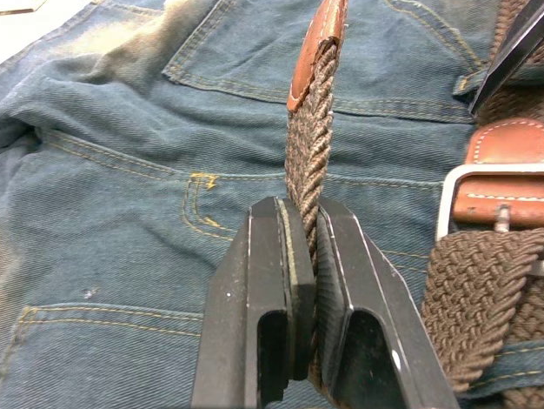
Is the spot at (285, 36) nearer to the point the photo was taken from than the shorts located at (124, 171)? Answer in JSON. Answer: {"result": false}
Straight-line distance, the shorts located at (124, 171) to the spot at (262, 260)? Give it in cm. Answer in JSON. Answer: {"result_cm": 17.9}
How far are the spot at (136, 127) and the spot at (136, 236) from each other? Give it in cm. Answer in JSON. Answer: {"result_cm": 7.8}
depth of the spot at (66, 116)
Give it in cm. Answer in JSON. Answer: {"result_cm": 23.1}
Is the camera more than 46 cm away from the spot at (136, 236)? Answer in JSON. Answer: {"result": false}
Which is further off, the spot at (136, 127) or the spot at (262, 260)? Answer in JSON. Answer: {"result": "spot at (136, 127)"}
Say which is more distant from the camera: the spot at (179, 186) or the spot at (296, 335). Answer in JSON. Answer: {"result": "spot at (179, 186)"}
